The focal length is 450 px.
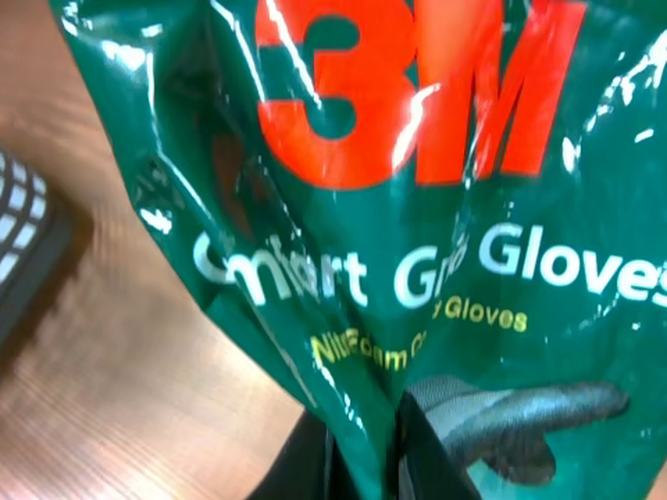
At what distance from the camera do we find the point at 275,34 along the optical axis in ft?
0.218

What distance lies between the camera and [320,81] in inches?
2.63

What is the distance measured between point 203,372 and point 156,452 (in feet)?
0.245

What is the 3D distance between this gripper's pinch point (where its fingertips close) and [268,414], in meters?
0.303

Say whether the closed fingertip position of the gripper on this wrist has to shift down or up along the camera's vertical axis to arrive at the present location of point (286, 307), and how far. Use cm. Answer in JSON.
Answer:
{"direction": "up", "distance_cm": 2.6}

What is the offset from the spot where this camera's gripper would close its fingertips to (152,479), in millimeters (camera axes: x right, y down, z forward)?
(-157, 157, 290)

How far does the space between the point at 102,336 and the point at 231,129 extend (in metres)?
0.428

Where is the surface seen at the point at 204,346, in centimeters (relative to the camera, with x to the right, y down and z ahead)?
(-11.2, 8.5, 40.6)

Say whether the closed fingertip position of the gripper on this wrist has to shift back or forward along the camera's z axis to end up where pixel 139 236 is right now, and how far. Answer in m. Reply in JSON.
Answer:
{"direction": "forward", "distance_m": 0.361}

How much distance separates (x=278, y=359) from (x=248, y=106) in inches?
1.58

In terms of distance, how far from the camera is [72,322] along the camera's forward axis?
44.9cm

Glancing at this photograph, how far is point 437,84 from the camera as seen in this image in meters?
0.066

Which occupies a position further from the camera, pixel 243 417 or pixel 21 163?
pixel 21 163

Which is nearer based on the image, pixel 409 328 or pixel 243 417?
pixel 409 328

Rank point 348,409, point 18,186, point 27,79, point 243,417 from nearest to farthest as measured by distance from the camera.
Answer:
point 348,409, point 243,417, point 18,186, point 27,79

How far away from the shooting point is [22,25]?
59.7cm

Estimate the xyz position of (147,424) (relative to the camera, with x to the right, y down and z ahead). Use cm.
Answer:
(-15.9, 15.1, 40.0)

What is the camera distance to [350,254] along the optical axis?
70 millimetres

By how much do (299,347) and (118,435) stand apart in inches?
16.21

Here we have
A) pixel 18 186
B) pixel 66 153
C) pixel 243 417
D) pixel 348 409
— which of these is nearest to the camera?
pixel 348 409

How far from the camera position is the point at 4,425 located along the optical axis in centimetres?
43.7

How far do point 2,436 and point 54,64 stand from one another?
1.364ft

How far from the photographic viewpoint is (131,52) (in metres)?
0.067

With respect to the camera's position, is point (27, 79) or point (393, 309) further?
point (27, 79)

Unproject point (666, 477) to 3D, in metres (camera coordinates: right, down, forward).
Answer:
(0.226, 0.154, 0.287)

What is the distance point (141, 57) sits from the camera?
6.6 cm
